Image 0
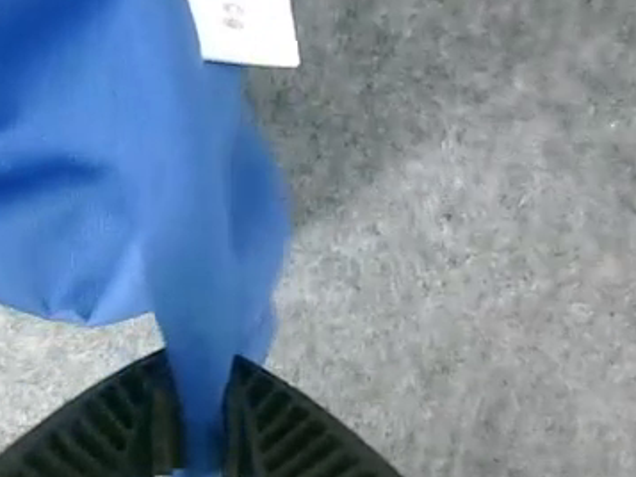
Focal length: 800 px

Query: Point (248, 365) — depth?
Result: Looks like 132 millimeters.
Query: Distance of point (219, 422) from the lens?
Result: 134 millimeters or so.
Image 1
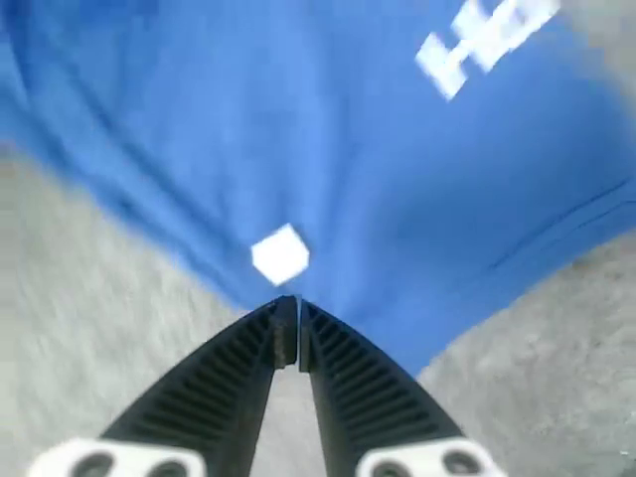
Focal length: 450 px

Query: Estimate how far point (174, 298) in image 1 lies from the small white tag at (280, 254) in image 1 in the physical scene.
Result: 50 millimeters
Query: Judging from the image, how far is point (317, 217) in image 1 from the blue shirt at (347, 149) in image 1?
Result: That's roughly 27 millimeters.
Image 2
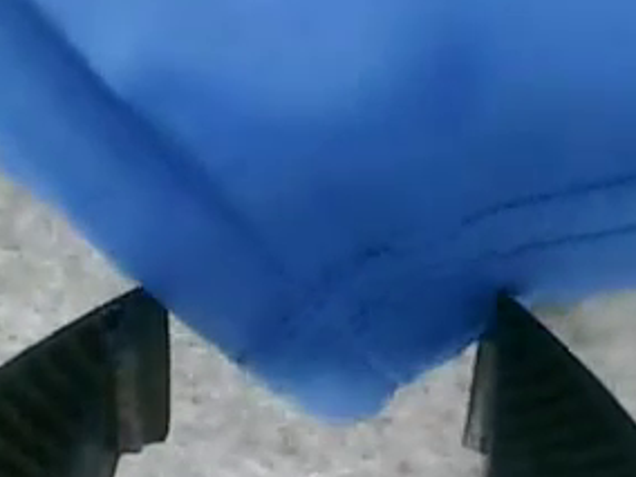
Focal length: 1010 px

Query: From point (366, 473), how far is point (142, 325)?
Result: Somewhere around 51 millimeters.
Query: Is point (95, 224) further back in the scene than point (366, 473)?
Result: no
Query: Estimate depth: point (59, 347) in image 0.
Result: Point (59, 347) in image 0 sits about 223 millimeters away.
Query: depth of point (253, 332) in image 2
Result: Close to 136 millimeters.
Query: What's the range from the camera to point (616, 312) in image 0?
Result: Depth: 230 millimeters.
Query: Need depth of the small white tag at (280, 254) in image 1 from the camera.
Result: Roughly 173 millimeters.
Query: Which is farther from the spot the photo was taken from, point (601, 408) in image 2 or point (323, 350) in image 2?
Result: Point (323, 350) in image 2, I'd say.
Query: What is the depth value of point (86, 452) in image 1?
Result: It's roughly 71 millimeters from the lens.
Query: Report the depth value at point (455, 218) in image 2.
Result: 123 millimeters.
